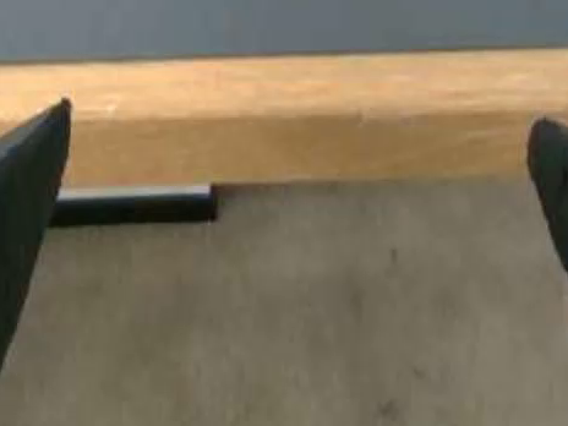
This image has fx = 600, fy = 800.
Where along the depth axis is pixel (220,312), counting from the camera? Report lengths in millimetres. 1010
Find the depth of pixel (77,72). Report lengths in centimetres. 17.2
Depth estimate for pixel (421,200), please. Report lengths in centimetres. 120.1
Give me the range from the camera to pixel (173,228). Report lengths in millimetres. 1105
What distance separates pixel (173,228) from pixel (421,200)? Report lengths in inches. 19.3
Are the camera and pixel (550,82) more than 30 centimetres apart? No
